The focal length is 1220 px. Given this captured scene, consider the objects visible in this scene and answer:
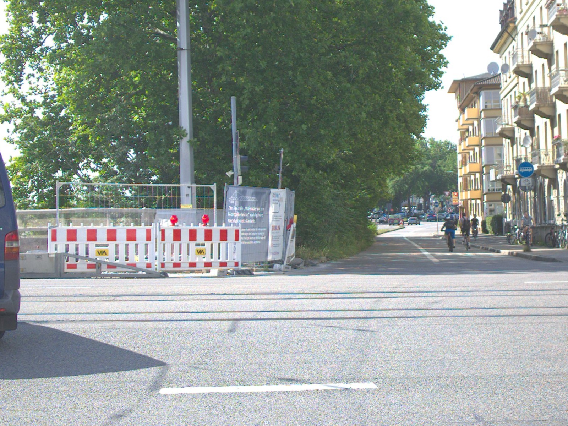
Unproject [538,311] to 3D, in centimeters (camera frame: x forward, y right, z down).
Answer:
(1419, 298, 114)

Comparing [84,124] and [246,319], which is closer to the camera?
[246,319]

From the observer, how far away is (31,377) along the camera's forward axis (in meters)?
9.76

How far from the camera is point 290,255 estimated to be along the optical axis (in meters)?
29.5

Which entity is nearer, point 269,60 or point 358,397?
point 358,397

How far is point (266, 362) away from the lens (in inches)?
408

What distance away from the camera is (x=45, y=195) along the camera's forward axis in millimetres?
40595

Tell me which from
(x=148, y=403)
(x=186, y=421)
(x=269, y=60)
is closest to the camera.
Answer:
(x=186, y=421)

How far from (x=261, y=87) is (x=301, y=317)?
19.9 m

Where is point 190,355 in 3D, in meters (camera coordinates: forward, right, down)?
(10.85, -0.84, 1.26)

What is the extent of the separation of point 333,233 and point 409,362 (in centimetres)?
3206

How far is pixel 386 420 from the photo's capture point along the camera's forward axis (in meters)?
7.99

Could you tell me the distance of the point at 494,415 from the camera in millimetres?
8127

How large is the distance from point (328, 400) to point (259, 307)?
6446 mm

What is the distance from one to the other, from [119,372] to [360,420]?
9.17 feet

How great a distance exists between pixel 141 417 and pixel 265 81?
2574 cm

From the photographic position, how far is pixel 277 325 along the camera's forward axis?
13.0 metres

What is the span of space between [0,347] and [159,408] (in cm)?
342

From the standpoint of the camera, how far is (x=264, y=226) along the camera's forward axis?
27773 mm

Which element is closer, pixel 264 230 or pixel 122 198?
pixel 264 230

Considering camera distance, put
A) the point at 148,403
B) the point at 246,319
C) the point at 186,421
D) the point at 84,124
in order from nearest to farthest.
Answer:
the point at 186,421 → the point at 148,403 → the point at 246,319 → the point at 84,124

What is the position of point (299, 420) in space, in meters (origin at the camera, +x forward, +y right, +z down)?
(8.00, 0.10, 1.35)

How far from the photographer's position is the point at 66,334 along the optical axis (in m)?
12.4
